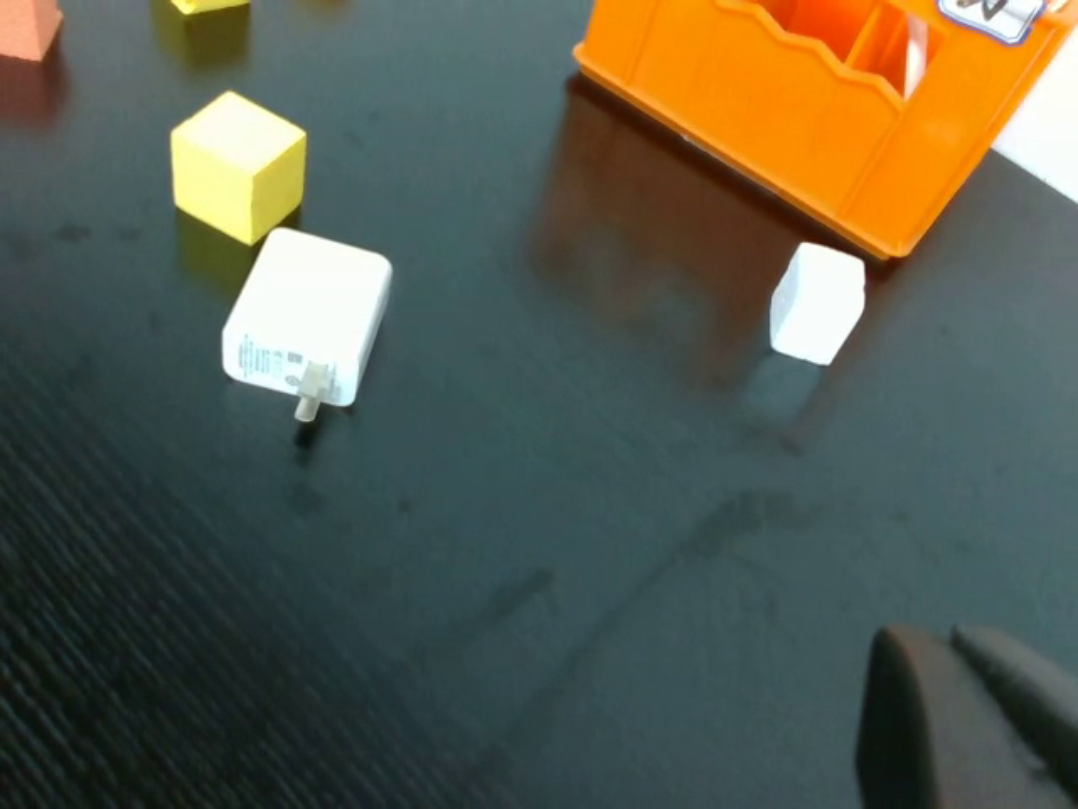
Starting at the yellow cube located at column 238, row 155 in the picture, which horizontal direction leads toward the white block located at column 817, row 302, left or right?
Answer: right
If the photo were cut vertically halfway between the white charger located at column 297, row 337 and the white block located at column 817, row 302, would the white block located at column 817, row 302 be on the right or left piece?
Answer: right
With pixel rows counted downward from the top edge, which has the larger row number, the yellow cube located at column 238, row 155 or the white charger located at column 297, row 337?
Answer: the white charger
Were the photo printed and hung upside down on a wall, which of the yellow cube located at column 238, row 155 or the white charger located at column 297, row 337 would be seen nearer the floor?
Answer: the yellow cube
